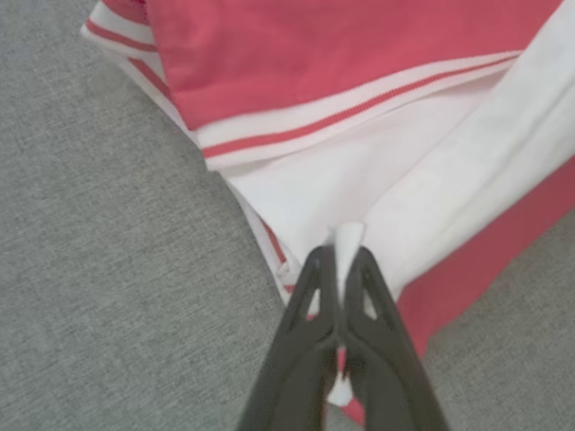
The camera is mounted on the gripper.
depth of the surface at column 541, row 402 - 17.1 centimeters.
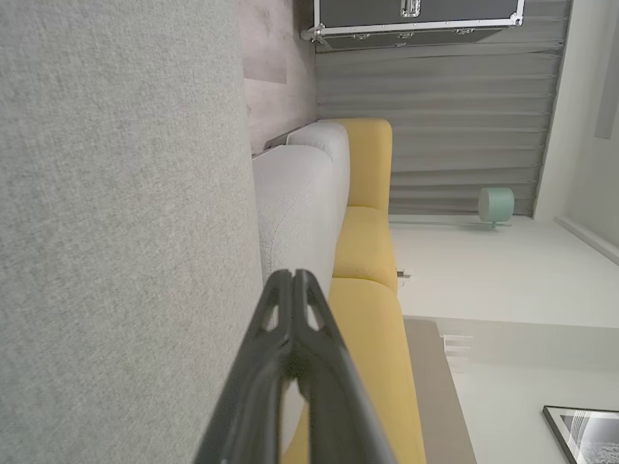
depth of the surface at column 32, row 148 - 11.4 centimeters.
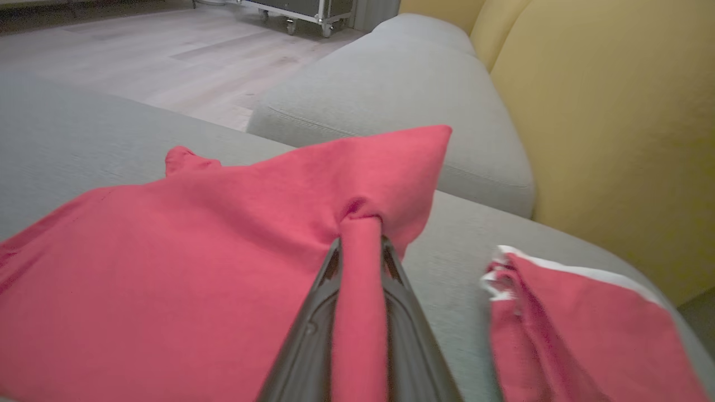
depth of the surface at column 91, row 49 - 131.4 centimeters.
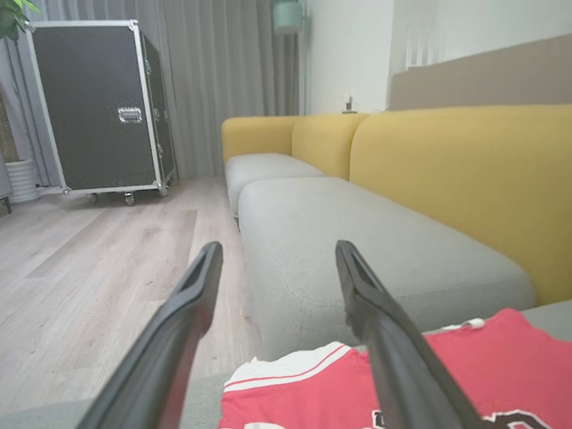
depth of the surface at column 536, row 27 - 113.1 centimeters.
